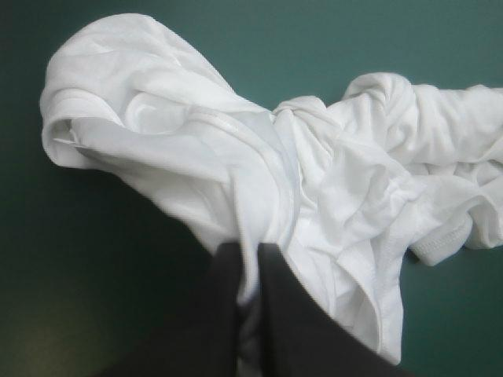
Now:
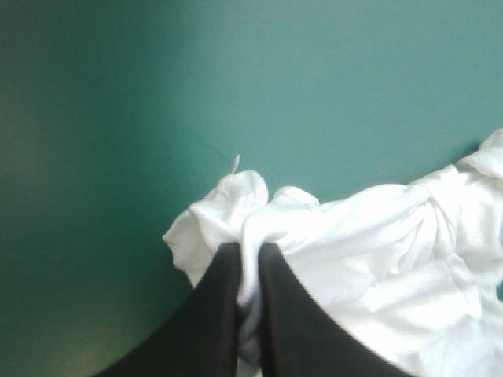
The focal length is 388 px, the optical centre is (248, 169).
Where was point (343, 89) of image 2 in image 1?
out of view
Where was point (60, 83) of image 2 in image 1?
out of view
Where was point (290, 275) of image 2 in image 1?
on the gripper
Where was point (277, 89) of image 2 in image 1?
out of view
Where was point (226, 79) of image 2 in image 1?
out of view
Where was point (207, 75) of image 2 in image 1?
out of view
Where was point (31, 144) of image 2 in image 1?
out of view
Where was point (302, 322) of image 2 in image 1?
on the gripper
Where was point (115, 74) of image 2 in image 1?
out of view
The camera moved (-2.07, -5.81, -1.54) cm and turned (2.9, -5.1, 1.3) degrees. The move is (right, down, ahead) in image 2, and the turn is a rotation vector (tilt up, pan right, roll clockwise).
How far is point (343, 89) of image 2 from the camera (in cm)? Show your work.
Same point in image 1: out of view, so can't triangulate
Depth ≈ 32.6 cm
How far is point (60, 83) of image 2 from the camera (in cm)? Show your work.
Same point in image 1: out of view, so can't triangulate
Depth ≈ 32.5 cm
